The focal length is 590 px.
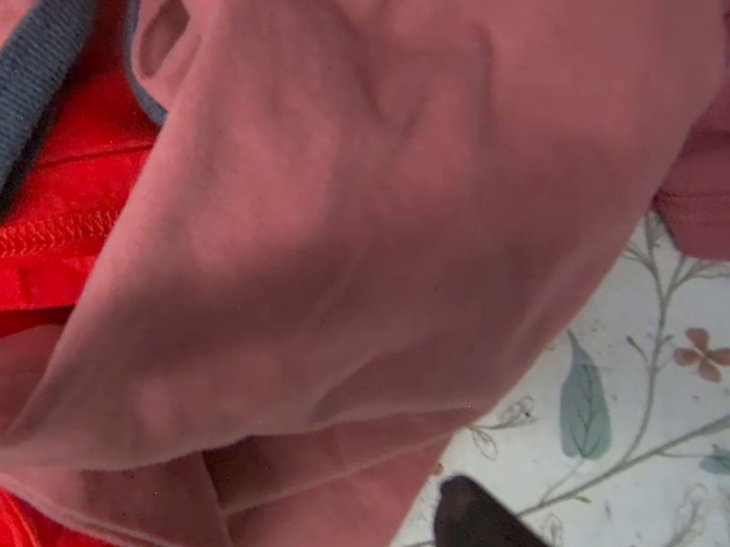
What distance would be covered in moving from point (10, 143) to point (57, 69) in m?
0.02

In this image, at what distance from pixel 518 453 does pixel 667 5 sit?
0.415ft

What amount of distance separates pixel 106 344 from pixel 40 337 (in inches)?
1.74

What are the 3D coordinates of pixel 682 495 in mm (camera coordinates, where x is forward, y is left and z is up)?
(218, -82, -56)

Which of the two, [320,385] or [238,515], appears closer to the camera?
[320,385]

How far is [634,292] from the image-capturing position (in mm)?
228

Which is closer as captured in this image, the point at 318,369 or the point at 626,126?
the point at 318,369

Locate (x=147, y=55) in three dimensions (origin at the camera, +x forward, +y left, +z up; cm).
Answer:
(12.9, 5.0, 4.8)

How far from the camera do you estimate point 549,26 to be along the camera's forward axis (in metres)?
0.15

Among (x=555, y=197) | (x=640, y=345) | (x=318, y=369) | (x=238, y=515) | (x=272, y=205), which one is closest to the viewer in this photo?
(x=272, y=205)

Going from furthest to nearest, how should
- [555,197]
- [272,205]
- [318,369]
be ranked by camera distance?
1. [555,197]
2. [318,369]
3. [272,205]

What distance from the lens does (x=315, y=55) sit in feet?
0.37

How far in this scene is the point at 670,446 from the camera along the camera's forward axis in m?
0.22

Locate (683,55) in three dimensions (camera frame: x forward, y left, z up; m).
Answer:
(0.171, -0.073, 0.051)

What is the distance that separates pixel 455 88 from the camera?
14.0cm

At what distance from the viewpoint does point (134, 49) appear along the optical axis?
0.13 meters

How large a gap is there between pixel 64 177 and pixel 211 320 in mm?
54

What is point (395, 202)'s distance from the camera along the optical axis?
0.423ft

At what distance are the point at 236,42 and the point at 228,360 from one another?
0.06 metres

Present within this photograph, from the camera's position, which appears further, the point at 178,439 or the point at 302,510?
the point at 302,510

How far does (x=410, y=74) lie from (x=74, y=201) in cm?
8.2

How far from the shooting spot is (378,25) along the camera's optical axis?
0.436 feet

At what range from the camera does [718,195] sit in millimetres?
216
